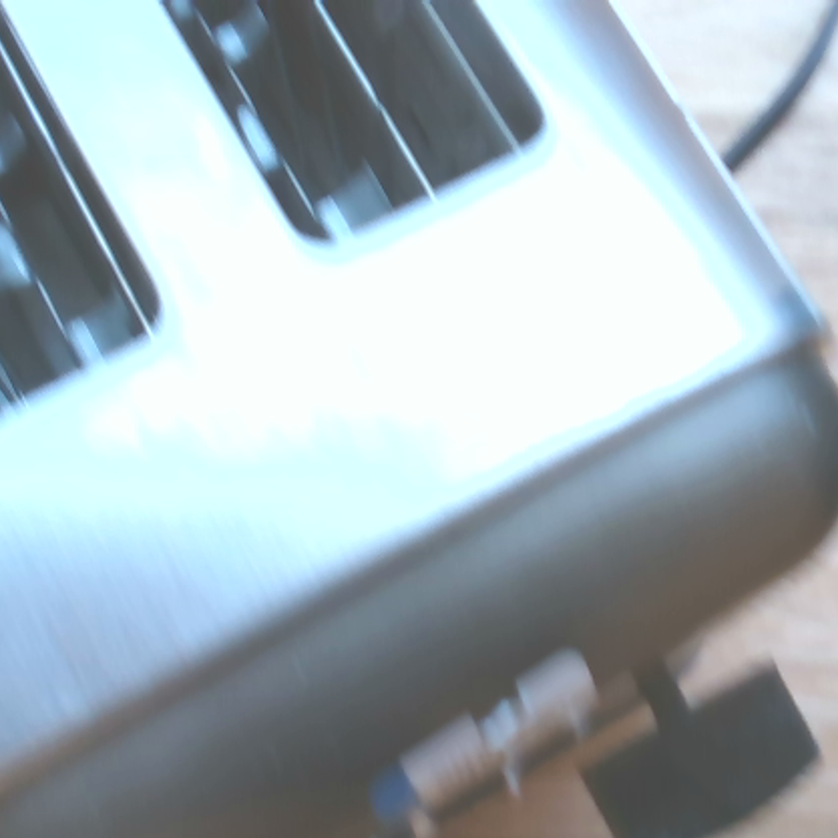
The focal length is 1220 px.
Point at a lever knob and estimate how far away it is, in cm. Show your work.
Pixel: (700, 764)
Opposite edges: (593, 797), (790, 698)
Apparent size = √((790 - 593)² + (797 - 698)²) = 220 px
Physical size ≈ 3.5 cm
Distance = focal length × physical size / apparent size = 1220 × 3.5 / 220 = 19.4 cm
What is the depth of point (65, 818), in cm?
13.9
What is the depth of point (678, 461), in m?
0.149
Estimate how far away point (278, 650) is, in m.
0.142
